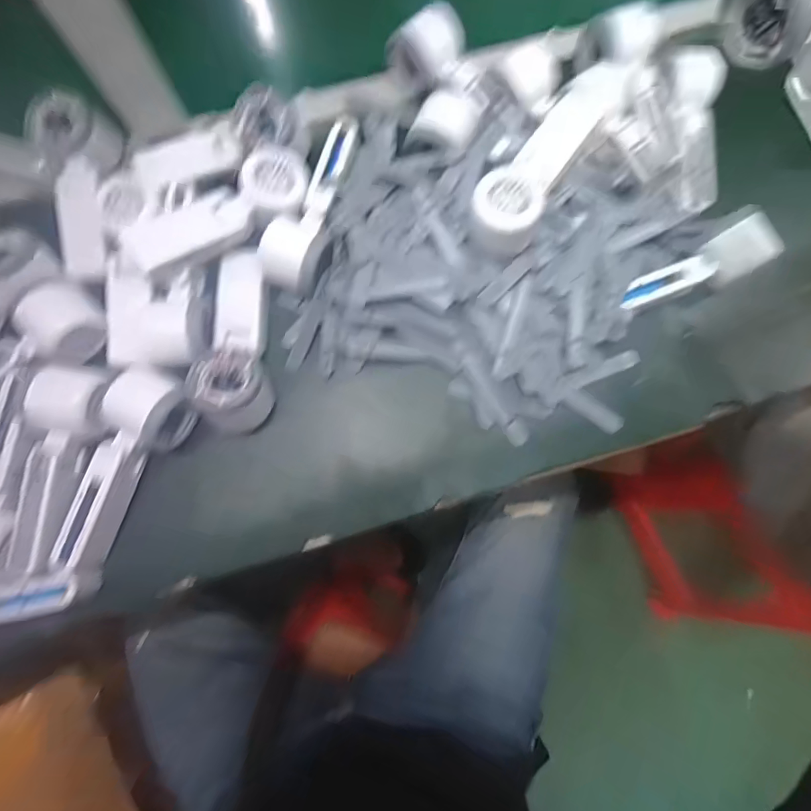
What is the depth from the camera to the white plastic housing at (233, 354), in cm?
41.7
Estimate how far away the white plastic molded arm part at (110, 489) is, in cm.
39.2
